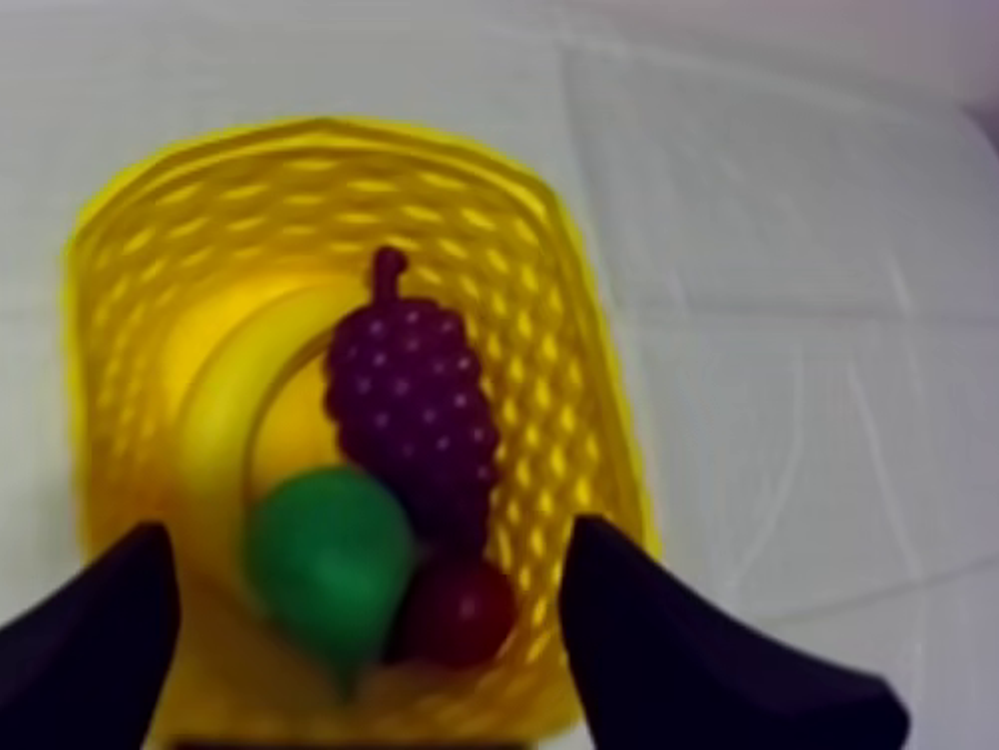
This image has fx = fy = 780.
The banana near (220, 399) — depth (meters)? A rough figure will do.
0.30
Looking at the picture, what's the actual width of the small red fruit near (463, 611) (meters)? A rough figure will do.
0.04
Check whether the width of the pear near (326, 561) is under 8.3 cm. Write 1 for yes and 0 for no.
1
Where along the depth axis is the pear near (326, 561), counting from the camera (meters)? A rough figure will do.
0.25
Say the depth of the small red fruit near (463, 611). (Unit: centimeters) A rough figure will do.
25
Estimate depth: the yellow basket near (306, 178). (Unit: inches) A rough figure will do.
11
